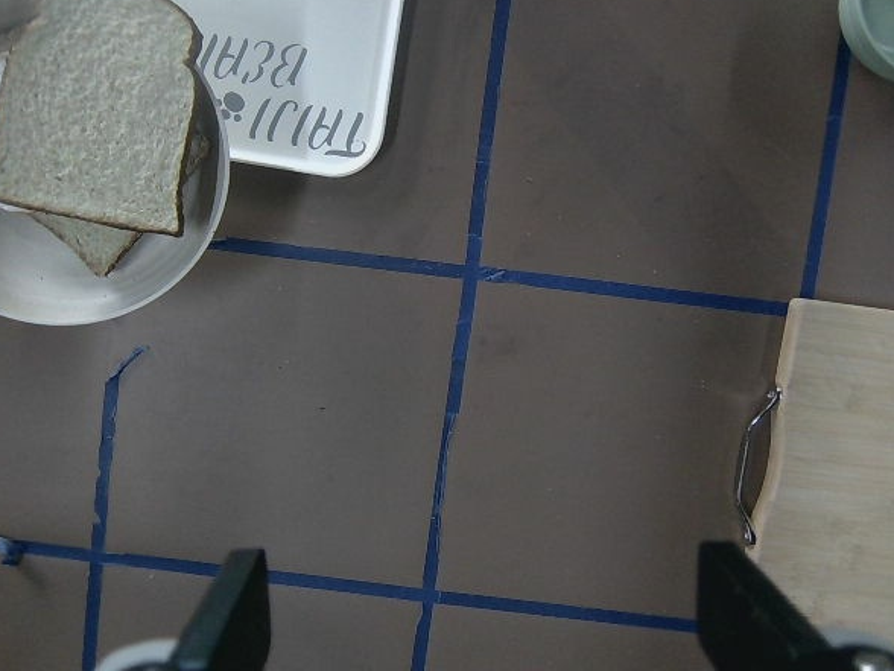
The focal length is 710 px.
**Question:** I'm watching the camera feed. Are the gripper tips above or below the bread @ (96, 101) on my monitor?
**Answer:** Below.

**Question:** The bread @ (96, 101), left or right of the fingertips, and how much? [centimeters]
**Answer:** 18.4 cm left.

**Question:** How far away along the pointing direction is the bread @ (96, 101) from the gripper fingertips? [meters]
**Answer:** 0.225 m.

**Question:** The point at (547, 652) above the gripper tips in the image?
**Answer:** No.

